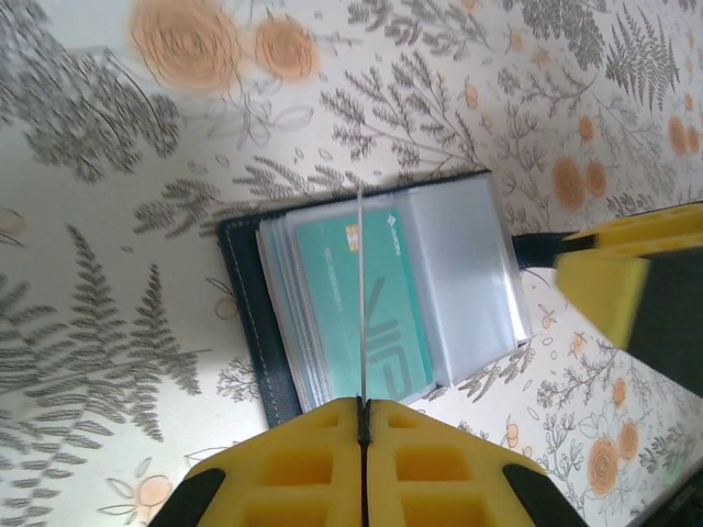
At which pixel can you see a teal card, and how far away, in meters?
(390, 313), 0.192 meters

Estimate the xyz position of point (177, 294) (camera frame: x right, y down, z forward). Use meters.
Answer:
(-0.065, 0.011, 0.155)

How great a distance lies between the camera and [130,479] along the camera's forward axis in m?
0.142

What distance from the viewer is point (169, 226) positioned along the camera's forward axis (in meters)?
0.156

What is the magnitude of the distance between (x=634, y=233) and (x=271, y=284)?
15.6cm

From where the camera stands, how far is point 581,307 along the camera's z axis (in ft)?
0.555

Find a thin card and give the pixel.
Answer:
(360,286)

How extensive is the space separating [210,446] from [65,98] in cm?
13.1

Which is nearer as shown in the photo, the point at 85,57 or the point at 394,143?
the point at 85,57

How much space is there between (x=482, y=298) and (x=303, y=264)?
0.327ft

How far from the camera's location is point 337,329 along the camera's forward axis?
0.580 feet

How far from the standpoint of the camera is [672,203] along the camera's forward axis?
0.404 metres

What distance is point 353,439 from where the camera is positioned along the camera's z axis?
0.073m

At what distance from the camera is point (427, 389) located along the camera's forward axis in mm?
202

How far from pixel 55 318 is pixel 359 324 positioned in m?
0.108

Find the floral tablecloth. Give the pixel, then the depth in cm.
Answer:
(110, 329), 14.3 cm

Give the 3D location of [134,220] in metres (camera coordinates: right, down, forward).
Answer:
(-0.077, -0.015, 0.149)

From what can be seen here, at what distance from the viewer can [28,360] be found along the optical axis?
0.130m

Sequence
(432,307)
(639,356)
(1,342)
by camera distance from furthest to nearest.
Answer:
(432,307) → (639,356) → (1,342)

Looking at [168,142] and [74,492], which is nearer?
[74,492]
